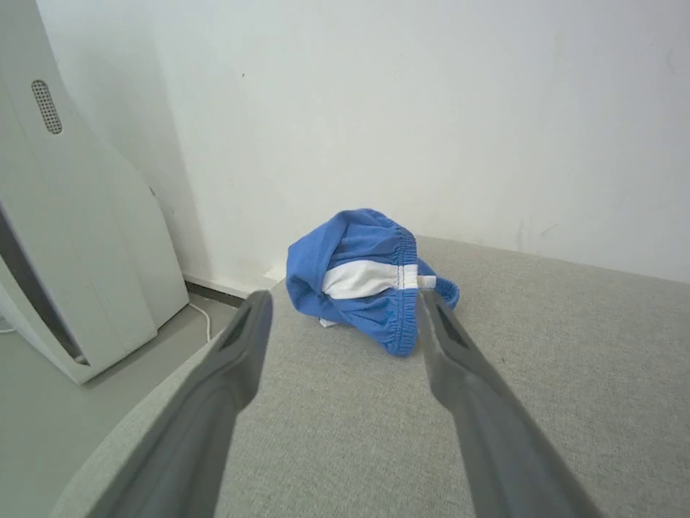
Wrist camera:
Prompt: The spot at pixel (x=365, y=253) — depth? [inches] Digits only.
Response: 11.8

Prompt: The spot at pixel (x=451, y=473) — depth? [inches] Digits only.
Response: 8.2

Prompt: The spot at pixel (x=152, y=201) — depth? [inches] Digits only.
Response: 34.0

Prompt: The spot at pixel (x=106, y=296) — depth? [inches] Digits only.
Response: 30.5

Prompt: The spot at pixel (x=133, y=126) — depth? [inches] Digits only.
Response: 34.8

Prompt: The spot at pixel (x=573, y=36) — depth? [inches] Digits only.
Response: 16.2

Prompt: In three-dimensional space, how far apart are the spot at pixel (x=106, y=296) and the spot at pixel (x=451, y=473)? [inches] Digits only.
Response: 31.9

Prompt: How far does the spot at pixel (x=535, y=186) lie from the point of view of this shot? [inches] Digits only.
Response: 20.3

